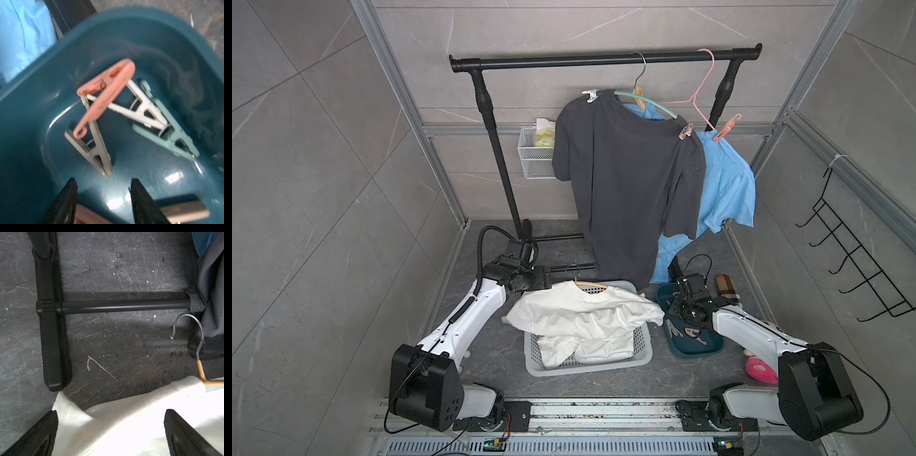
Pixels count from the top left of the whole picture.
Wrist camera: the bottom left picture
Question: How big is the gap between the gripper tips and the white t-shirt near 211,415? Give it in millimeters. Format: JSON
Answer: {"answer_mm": 206}

